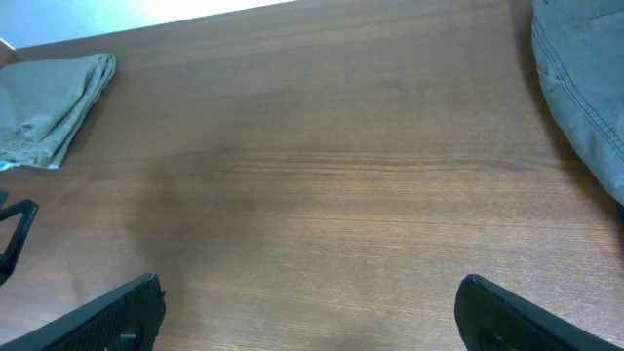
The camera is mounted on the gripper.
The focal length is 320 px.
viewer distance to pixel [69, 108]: 633mm
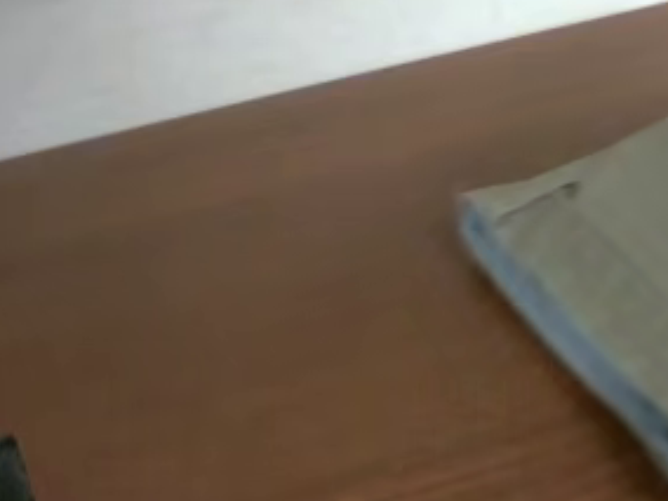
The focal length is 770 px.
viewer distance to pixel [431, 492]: 285mm
